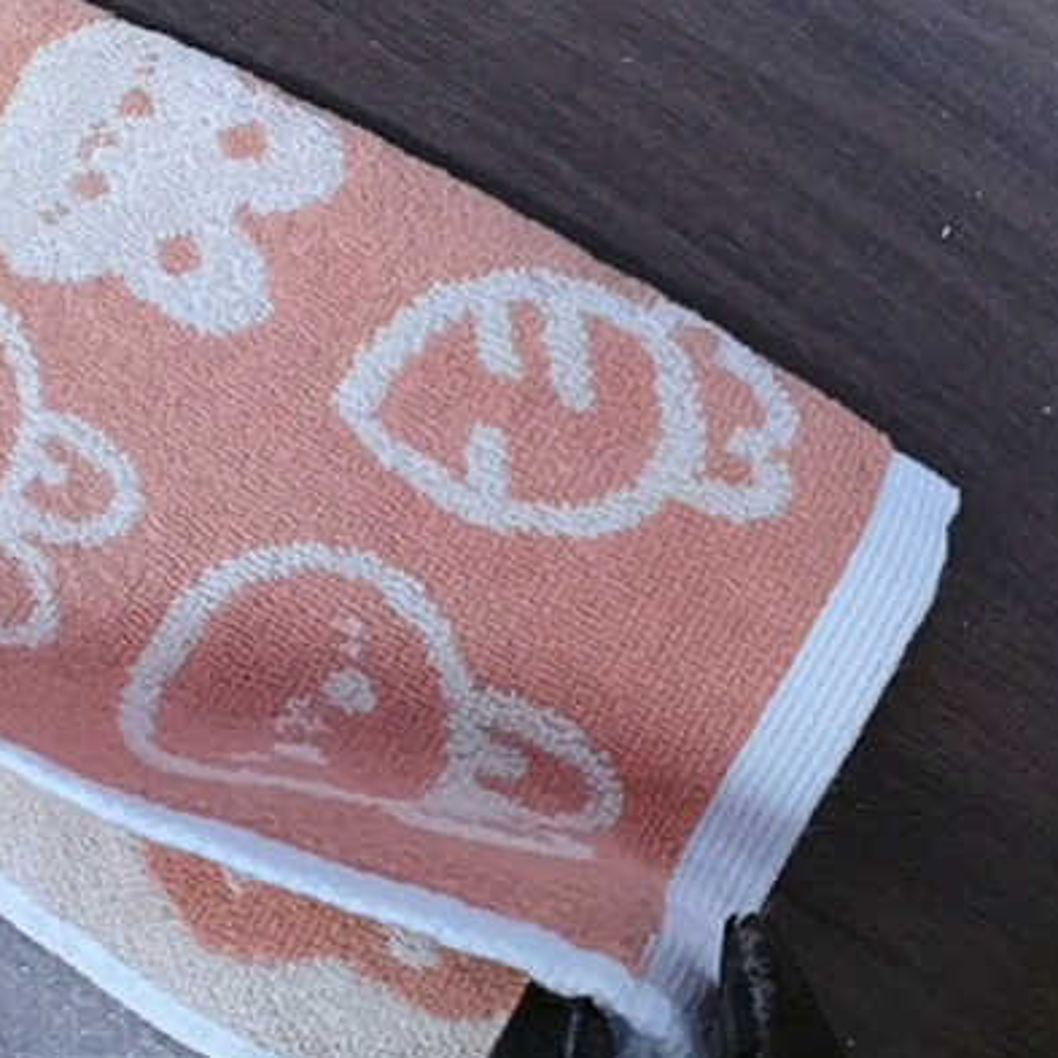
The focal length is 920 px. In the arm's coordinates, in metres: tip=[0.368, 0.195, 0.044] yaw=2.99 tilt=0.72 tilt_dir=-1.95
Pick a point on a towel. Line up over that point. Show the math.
Towel: pixel (319, 526)
Spot straight below the gripper: (668, 954)
Error right in the picture ~ -0.043 m
Error up in the picture ~ 0.052 m
Picture right, in the arm's axes = (cos(yaw), sin(yaw)) = (cos(2.99), sin(2.99)) = (-0.989, 0.151)
Picture up, in the arm's axes = (-sin(yaw), cos(yaw)) = (-0.151, -0.989)
Move = error right * picture right + error up * picture up = -0.043 * (-0.989, 0.151) + 0.052 * (-0.151, -0.989) = (0.035, -0.058) m
New position = tip + move = (0.368, 0.195) + (0.035, -0.058) = (0.403, 0.137) m
Distance to move = sqrt(0.035**2 + (-0.058)**2) = 0.068 m
Already lined up (within 0.02 m)? 0.068 >= 0.02, so no
